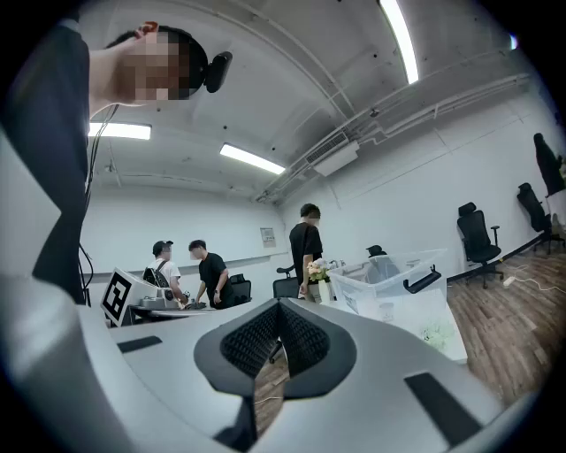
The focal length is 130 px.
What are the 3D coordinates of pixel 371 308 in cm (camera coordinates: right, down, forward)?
(34.1, 28.0, 39.6)

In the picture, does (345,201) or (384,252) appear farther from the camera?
(345,201)

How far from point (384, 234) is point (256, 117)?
317.4 cm

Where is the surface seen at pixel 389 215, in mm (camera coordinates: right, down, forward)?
(2185, -330, 2200)

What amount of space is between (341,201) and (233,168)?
2573 mm

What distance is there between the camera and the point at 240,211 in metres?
3.280

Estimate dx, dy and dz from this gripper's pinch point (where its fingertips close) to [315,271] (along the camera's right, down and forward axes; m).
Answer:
(0.299, 0.261, 0.927)

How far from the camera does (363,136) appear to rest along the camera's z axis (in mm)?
1953

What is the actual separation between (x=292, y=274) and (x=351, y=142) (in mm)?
3323

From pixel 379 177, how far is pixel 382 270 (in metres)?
2.422

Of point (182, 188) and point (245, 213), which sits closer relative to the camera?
point (182, 188)

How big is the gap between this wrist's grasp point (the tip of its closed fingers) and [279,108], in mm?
2621

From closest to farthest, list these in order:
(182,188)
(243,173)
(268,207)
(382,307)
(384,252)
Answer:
(382,307)
(384,252)
(182,188)
(243,173)
(268,207)

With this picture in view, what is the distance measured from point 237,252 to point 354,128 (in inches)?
140.67

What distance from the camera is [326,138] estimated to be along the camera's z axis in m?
1.975

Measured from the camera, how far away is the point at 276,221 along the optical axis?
400.8 cm

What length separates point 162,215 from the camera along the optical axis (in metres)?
2.054

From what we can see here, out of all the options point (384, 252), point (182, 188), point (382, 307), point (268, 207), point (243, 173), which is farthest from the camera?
point (268, 207)

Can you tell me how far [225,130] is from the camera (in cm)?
185.7

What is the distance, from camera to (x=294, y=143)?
2.558 meters

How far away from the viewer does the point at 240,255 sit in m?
2.912

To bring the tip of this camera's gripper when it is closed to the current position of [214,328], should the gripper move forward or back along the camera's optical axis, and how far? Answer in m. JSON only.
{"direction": "back", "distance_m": 0.047}

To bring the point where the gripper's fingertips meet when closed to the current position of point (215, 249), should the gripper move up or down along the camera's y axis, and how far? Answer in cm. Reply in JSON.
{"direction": "down", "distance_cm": 31.0}

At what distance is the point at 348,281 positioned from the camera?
531 millimetres

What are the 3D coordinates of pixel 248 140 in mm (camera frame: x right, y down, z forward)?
(-558, -1715, 2186)

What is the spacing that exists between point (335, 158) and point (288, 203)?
1.940 meters

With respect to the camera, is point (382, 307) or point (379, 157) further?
point (379, 157)
